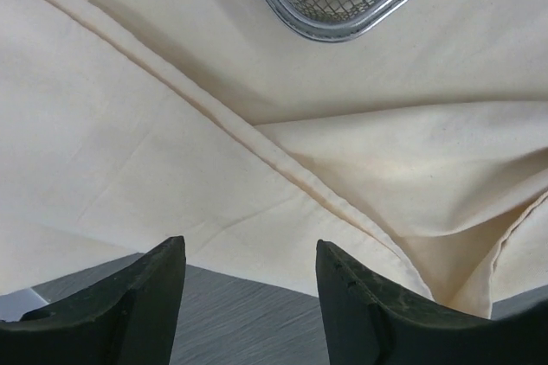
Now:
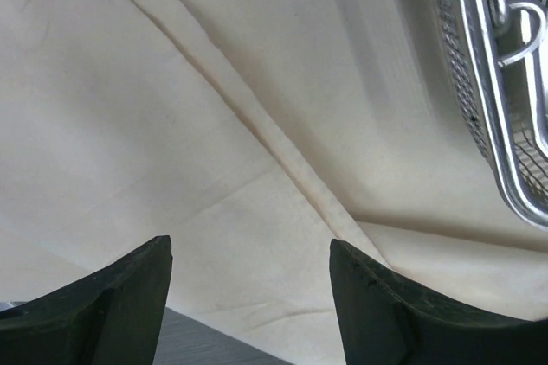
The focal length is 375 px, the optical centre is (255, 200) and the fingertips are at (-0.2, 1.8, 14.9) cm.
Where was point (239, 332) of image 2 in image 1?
[189, 255]
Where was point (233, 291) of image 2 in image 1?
[175, 218]
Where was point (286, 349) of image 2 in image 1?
[234, 262]
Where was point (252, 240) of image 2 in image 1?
[177, 167]
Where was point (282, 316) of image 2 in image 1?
[219, 230]
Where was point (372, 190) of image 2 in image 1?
[265, 96]
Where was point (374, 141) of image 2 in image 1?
[245, 48]
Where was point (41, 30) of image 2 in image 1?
out of view
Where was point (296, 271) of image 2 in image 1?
[218, 183]
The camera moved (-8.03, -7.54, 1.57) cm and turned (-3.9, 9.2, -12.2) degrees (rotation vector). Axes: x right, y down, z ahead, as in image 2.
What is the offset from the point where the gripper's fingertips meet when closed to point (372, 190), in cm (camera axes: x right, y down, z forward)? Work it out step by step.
Same point in image 1: (265, 96)
Lens distortion: small
With the camera's turn undone = (265, 96) rotated by (3.9, -9.2, 12.2) degrees = (230, 66)
Shift in x = 230 - 372 = -142 px
Pixels from centre = 230 - 255 = -25 px
Depth = (focal length * move right - pixels from centre * move ahead) / shift = (375 * (-8.03) - (-25) * 1.57) / (-142) = (-3011.25 - (-39.25)) / (-142) = -2972 / (-142) = 20.9 cm
Right of the camera = (x - centre x) * depth / focal length = (372 - 255) * 20.9 / 375 = 6.5 cm
Down from the camera = (y - centre y) * depth / focal length = (190 - 200) * 20.9 / 375 = -0.6 cm
Offset = (right, down, depth) - fingertips = (6.5, -0.6, 20.9) - (-0.2, 1.8, 14.9) = (6.7, -2.4, 6.0) cm
Between the fingers? no
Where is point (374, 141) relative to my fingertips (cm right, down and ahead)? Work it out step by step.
Same point in image 1: (245, 48)
Lens distortion: small
With the camera's turn undone = (245, 48) rotated by (3.9, -9.2, 12.2) degrees = (220, 11)
Shift in x = 220 - 374 = -154 px
Pixels from centre = 220 - 255 = -35 px
Depth = (focal length * move right - pixels from centre * move ahead) / shift = (375 * (-8.03) - (-35) * 1.57) / (-154) = (-3011.25 - (-54.95)) / (-154) = -2956.3 / (-154) = 19.2 cm
Right of the camera = (x - centre x) * depth / focal length = (374 - 255) * 19.2 / 375 = 6.1 cm
Down from the camera = (y - centre y) * depth / focal length = (141 - 200) * 19.2 / 375 = -3.0 cm
Offset = (right, down, depth) - fingertips = (6.1, -3.0, 19.2) - (-0.2, 1.8, 14.9) = (6.3, -4.8, 4.3) cm
Between the fingers? no
